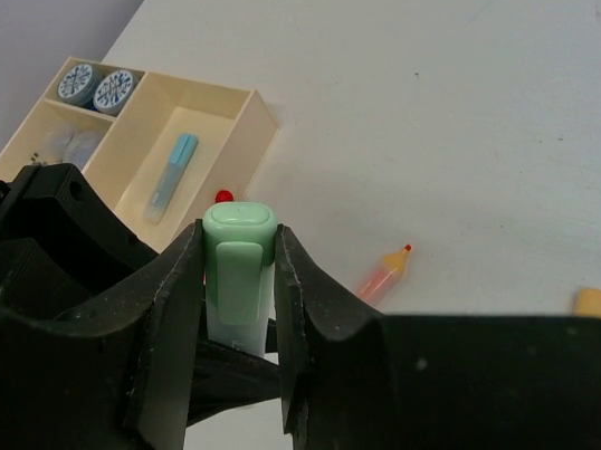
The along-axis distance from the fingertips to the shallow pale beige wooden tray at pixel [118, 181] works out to 10.6 in.
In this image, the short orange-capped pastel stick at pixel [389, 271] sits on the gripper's right.
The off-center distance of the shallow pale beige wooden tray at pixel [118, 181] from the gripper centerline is 6.7 in left.
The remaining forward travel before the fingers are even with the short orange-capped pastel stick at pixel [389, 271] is 4.0 in.
